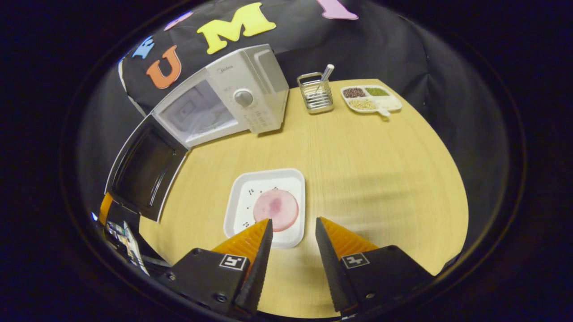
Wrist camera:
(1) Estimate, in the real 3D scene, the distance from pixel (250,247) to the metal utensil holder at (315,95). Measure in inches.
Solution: Close to 16.1 inches.
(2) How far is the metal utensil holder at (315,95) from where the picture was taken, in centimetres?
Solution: Depth: 35.5 centimetres.
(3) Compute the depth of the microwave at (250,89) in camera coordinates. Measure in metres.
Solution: The microwave at (250,89) sits about 0.240 metres away.
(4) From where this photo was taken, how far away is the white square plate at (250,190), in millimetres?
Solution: That's 273 millimetres.
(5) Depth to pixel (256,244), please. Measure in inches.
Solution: About 3.7 inches.
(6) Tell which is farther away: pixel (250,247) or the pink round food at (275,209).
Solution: I'd go with the pink round food at (275,209).
